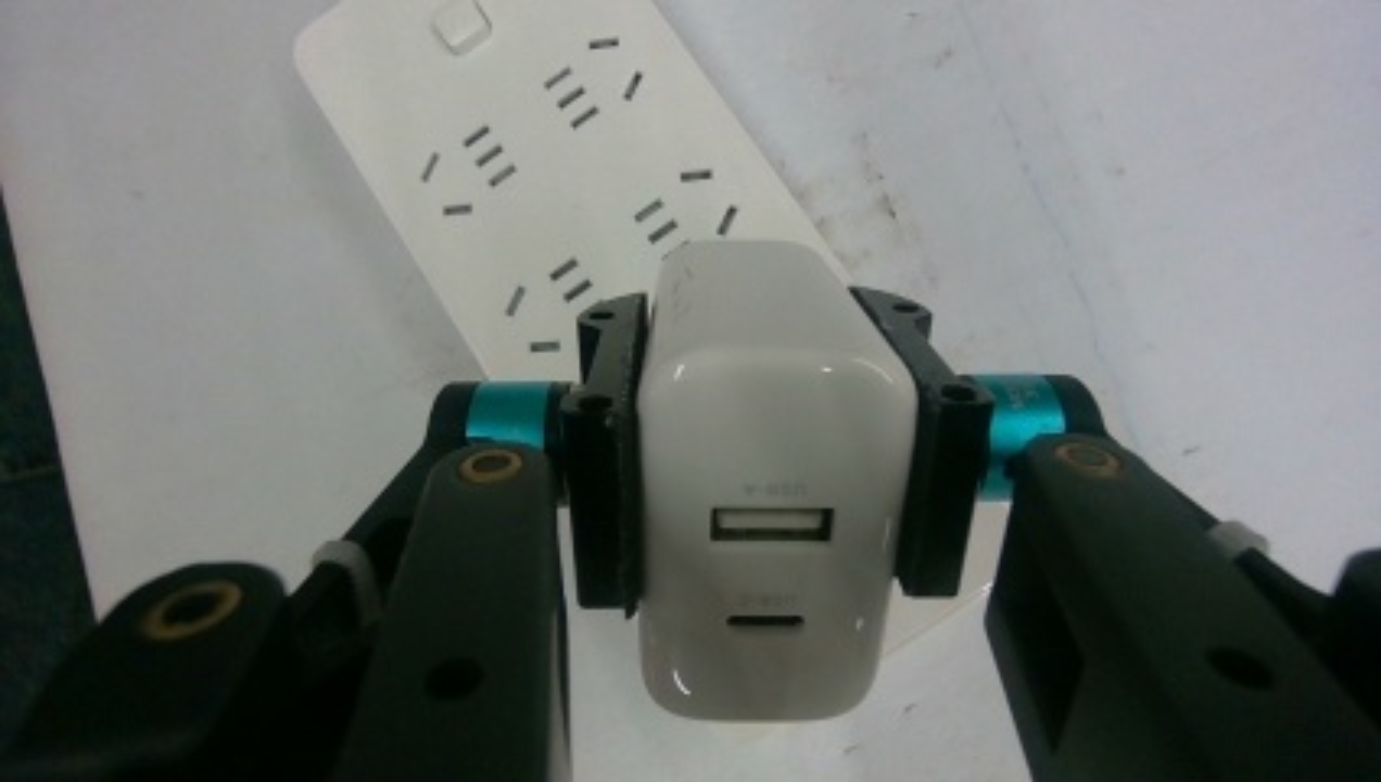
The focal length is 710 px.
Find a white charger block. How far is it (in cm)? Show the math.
Pixel: (780, 389)
Edges: (646, 480), (903, 480)
Size in pixels = 903 − 646 = 257 px
Real size ≈ 3.1 cm
Distance = focal length × real size ÷ size in pixels = 710 × 3.1 ÷ 257 = 8.6 cm
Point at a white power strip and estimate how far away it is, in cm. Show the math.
Pixel: (555, 151)
Edges: (411, 251), (698, 73)
Size in pixels = √((698 − 411)² + (251 − 73)²) = 338 px
Real size ≈ 8.4 cm
Distance = focal length × real size ÷ size in pixels = 710 × 8.4 ÷ 338 = 17.6 cm
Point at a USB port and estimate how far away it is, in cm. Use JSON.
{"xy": [734, 522], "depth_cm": 8.6}
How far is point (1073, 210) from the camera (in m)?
0.19
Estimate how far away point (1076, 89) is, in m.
0.19
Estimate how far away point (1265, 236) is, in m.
0.18
